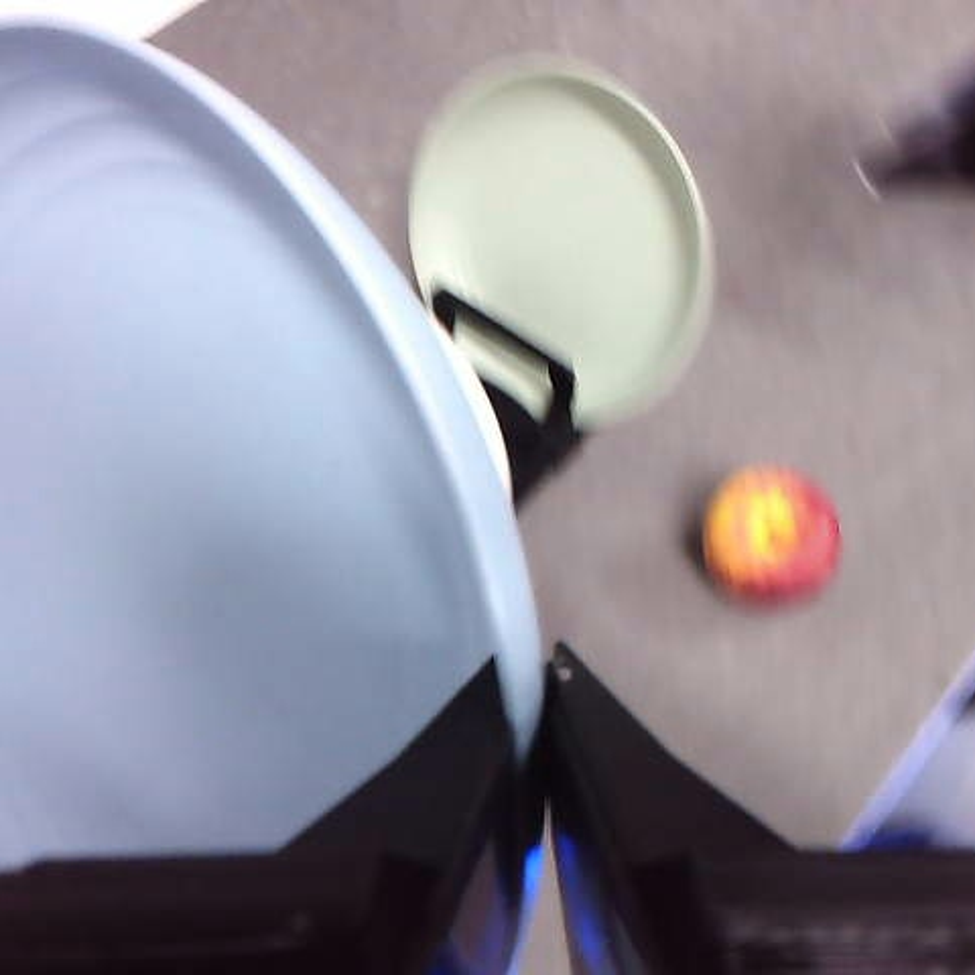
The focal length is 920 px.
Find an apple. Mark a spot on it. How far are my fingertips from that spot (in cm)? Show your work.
Where the fingertips would meet: pixel (532, 675), depth: about 13.3 cm
Apple: pixel (772, 533), depth: about 47.8 cm
Forward = object depth - fingertip depth = 47.8 - 13.3 = 34.5 cm
Right of the fingertips: about 12.4 cm
Down from the fingertips: about -0.4 cm
Total distance = sqrt(forward^2 + right^2 + down^2) = sqrt(34.5^2 + 12.4^2 + (-0.4)^2) = 36.7 cm
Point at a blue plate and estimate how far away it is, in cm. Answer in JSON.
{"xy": [155, 468], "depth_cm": 16.9}
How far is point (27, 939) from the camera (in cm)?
5.2
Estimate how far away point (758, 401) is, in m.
0.576
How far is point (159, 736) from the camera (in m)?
0.186
